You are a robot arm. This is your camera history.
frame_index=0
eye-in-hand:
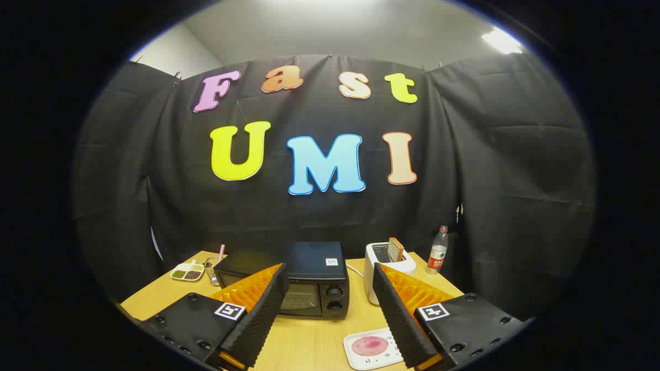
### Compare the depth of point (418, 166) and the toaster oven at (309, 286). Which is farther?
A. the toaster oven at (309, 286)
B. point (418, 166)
B

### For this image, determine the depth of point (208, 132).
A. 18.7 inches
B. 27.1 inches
B

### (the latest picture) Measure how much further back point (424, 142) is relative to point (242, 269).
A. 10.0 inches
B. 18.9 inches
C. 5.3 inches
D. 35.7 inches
B

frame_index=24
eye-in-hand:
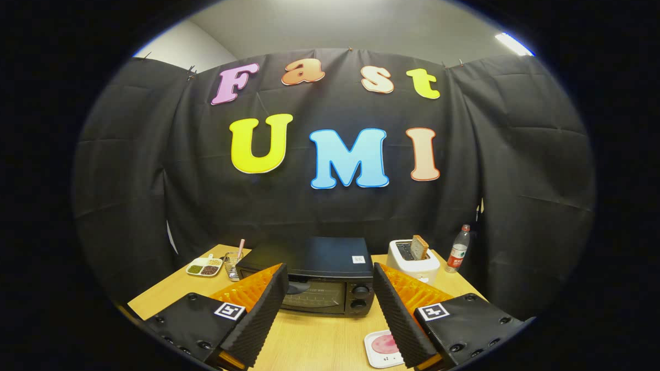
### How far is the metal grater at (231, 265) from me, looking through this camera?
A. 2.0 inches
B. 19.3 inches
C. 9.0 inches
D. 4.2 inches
B

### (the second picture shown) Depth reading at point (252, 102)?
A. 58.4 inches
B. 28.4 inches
B

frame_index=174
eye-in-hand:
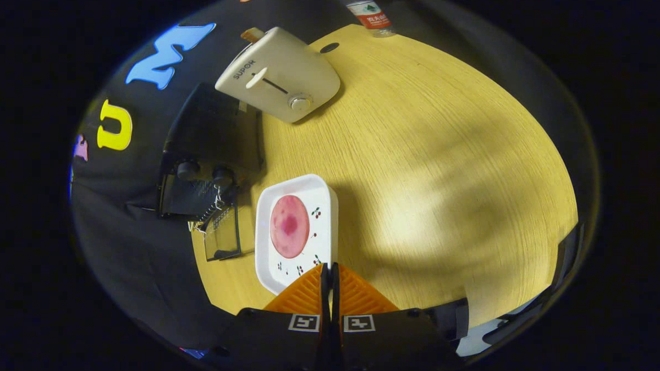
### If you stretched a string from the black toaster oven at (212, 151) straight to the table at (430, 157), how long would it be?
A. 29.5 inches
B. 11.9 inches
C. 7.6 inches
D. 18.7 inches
B

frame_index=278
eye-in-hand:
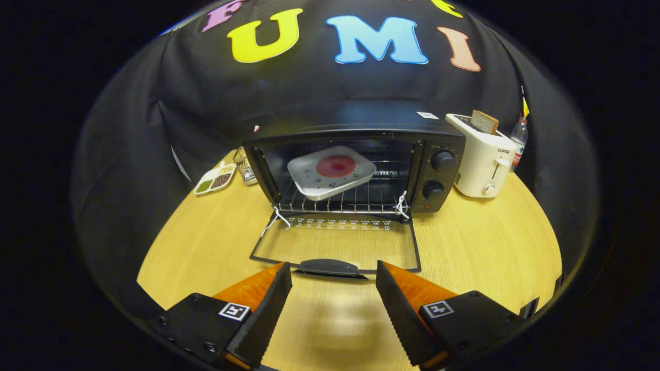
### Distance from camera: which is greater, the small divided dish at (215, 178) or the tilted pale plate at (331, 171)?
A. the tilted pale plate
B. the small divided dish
B

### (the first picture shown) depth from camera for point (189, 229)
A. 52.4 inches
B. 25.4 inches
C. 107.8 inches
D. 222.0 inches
B

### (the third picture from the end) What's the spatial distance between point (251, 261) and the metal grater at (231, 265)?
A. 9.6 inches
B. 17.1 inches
A

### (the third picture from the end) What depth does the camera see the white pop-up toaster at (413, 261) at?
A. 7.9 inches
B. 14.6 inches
B

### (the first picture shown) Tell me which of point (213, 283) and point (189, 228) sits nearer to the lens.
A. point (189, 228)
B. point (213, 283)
B

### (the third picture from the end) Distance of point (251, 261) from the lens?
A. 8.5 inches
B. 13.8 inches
B

